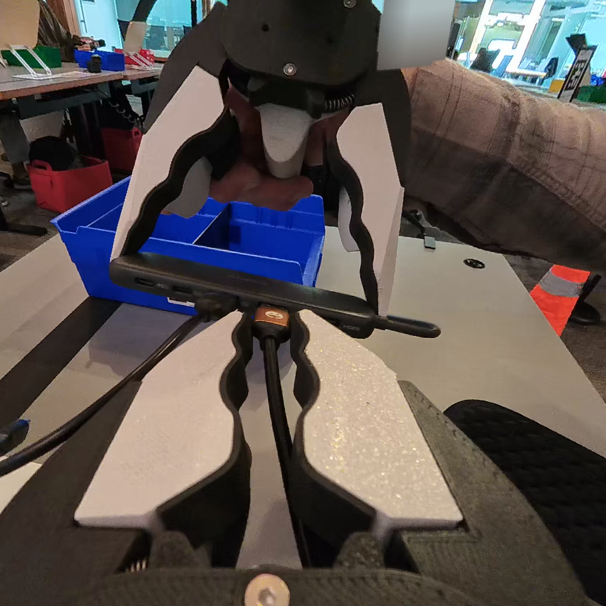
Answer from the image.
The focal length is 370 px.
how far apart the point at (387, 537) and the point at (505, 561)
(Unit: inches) 0.7 inches
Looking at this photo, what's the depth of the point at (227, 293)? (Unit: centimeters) 15.4 centimeters
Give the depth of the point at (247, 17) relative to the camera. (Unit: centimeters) 18.4 centimeters
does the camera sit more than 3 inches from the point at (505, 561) No
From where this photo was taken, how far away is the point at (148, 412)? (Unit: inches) 3.1 inches
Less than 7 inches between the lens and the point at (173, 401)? Yes
